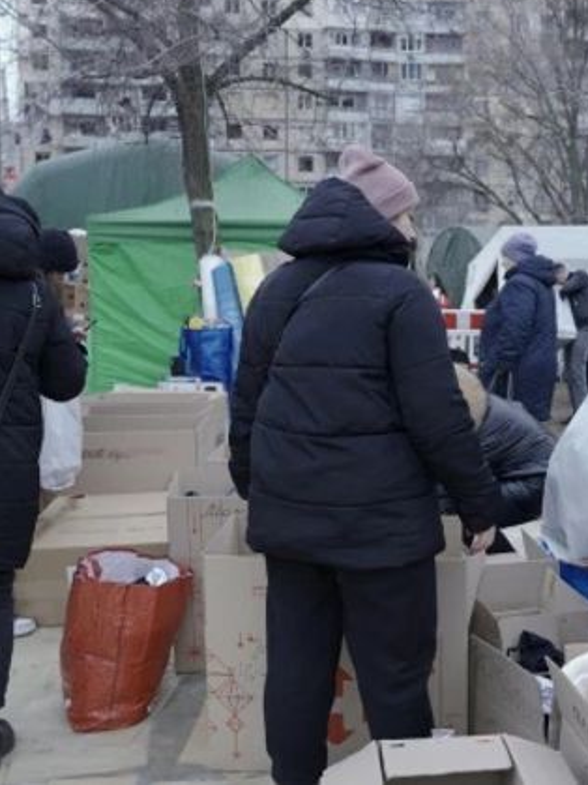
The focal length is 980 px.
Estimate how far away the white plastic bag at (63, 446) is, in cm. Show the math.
Opposite edges: (63, 402), (59, 493)
Real span: about 33.2 cm
Span in the image = sqrt((63 - 59)^2 + (493 - 402)^2) = 91 px
Distance from the camera = focal length * real span / span in the image = 980 * 33.2 / 91 = 357.5 cm
